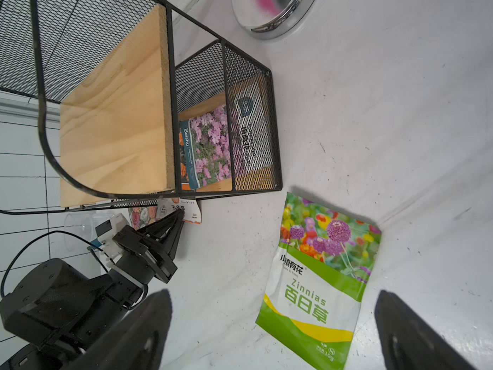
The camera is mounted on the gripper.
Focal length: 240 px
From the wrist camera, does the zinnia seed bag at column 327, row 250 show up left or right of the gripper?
right
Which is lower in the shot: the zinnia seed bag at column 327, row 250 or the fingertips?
the fingertips
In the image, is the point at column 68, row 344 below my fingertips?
yes
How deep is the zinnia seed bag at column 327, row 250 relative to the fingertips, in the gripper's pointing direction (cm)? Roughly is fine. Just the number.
15
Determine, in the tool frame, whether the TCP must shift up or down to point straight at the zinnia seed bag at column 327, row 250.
down
